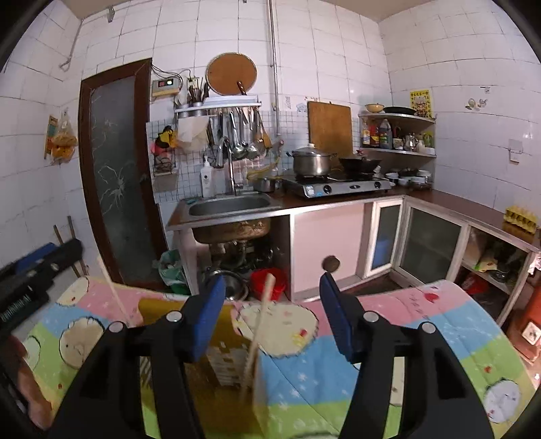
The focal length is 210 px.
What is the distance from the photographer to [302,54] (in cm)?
128.0

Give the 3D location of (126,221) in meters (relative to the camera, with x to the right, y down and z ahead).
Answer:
(-1.095, -0.003, 1.310)

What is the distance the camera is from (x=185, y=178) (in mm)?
1340

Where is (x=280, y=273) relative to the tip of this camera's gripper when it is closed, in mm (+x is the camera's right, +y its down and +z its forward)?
(59, 284, 1146)

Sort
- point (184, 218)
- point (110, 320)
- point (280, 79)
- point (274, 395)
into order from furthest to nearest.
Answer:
point (280, 79), point (184, 218), point (110, 320), point (274, 395)

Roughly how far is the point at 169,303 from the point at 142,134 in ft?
4.702

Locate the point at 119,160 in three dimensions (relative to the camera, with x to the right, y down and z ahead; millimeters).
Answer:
(-1088, -438, 1163)

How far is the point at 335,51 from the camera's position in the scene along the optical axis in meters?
1.339

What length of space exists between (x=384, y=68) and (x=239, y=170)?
1936 millimetres

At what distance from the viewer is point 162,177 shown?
1289 mm

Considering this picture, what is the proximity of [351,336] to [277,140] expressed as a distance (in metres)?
1.472

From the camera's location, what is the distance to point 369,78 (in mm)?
1518

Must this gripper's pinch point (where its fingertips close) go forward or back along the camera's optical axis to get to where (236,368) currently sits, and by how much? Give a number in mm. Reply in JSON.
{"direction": "forward", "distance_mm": 64}

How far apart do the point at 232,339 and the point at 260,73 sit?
1.617 m

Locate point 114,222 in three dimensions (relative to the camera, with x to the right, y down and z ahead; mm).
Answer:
(-1208, 2, 1276)

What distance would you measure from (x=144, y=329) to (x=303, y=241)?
1137 mm

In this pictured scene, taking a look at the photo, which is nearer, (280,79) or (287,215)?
(287,215)

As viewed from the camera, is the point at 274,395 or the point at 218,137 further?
the point at 218,137

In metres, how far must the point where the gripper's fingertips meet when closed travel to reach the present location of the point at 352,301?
0.055

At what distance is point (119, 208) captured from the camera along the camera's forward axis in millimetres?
1265

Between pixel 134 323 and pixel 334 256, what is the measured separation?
1.208 metres

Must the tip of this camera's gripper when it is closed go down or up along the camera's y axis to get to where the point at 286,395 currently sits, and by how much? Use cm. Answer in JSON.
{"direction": "down", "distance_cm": 19.6}

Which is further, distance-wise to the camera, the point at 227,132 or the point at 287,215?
the point at 227,132

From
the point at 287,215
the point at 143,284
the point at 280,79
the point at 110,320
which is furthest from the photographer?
the point at 143,284

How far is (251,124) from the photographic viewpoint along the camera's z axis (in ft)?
4.350

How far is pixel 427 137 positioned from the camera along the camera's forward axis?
52.91 inches

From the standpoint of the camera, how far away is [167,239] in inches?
56.63
